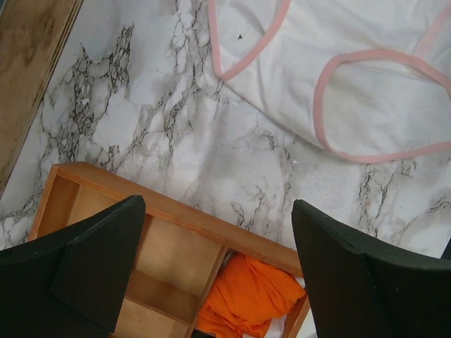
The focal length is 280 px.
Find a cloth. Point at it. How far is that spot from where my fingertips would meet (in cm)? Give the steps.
Where the fingertips would meet: pixel (215, 207), depth: about 14.9 cm
Cloth: pixel (252, 292), depth: about 24.7 cm
Forward = object depth - fingertip depth = 24.7 - 14.9 = 9.8 cm
Right of the fingertips: about 2.9 cm
Down from the fingertips: about 8.9 cm
Total distance = sqrt(forward^2 + right^2 + down^2) = sqrt(9.8^2 + 2.9^2 + 8.9^2) = 13.6 cm
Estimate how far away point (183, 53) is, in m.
0.27
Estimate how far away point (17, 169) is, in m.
0.30
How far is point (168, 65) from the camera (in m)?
0.28
